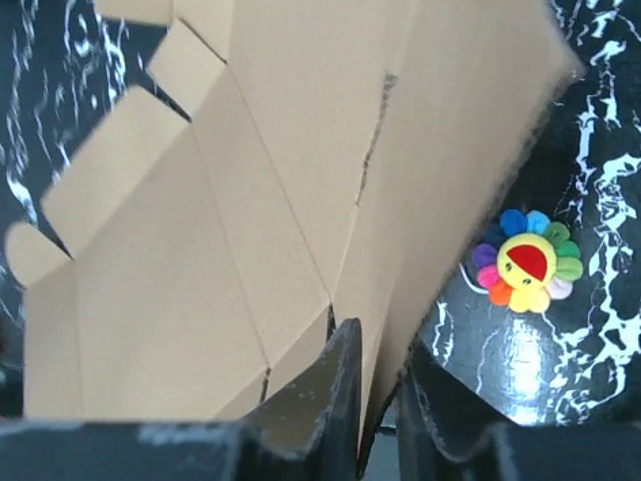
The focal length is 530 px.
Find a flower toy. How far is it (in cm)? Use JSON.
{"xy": [528, 260], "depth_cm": 36.6}
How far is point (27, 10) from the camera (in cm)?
47.8
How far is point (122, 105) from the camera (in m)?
0.458
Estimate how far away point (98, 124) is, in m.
0.470
